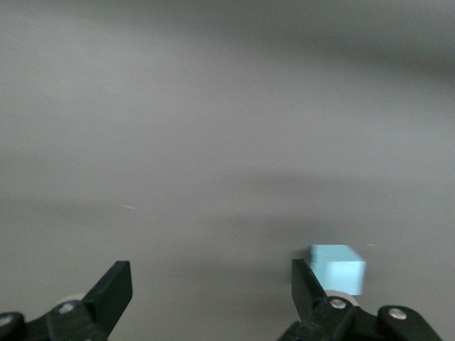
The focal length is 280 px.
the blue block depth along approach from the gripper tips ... 27.2 cm
